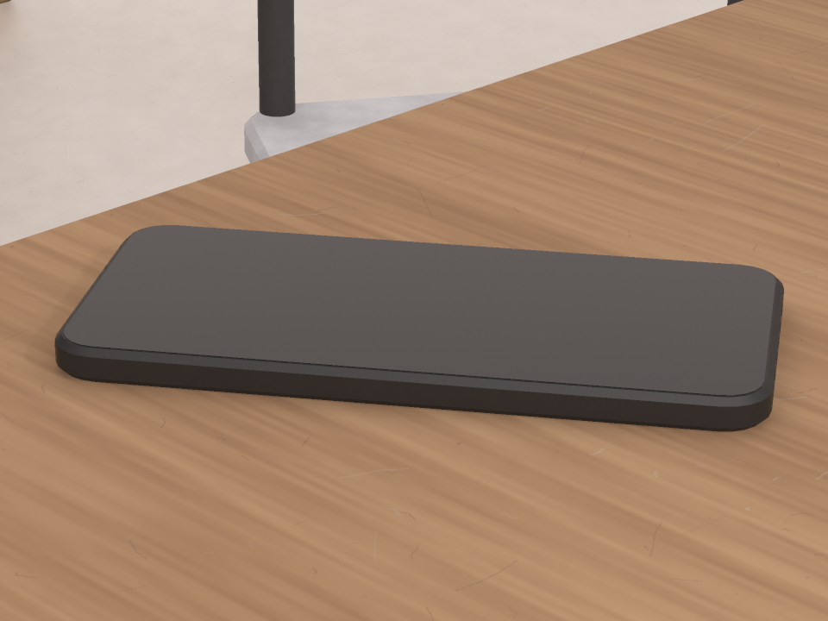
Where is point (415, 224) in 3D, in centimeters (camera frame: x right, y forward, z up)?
(0.0, 65.7, 2.1)

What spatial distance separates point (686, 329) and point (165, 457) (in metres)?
0.12

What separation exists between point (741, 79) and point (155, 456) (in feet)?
0.93

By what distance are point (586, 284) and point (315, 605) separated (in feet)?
0.47

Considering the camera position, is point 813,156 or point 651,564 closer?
point 651,564

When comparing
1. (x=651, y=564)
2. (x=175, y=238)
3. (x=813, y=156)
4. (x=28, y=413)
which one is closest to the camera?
(x=651, y=564)

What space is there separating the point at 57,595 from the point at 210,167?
2767 mm

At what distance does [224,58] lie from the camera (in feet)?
11.91

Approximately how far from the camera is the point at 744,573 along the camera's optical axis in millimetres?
496

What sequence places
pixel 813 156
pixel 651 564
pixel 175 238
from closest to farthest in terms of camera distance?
pixel 651 564 → pixel 175 238 → pixel 813 156

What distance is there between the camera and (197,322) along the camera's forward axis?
58.1cm

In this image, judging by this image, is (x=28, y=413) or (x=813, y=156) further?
(x=813, y=156)

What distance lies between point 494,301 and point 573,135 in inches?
5.32

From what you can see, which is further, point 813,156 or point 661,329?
point 813,156

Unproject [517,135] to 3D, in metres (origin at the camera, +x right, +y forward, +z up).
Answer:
(0.028, 0.717, 0.048)

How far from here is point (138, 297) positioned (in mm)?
593

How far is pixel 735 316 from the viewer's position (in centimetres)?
58.6

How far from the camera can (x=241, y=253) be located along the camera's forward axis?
61.8cm

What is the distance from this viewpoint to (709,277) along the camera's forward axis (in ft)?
1.99

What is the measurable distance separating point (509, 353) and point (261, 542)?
0.09 metres

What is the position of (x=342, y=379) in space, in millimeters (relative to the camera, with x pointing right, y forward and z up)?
(-15, 560, -15)

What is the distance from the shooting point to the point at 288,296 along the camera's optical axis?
595 millimetres

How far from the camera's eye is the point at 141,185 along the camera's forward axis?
3.18 m
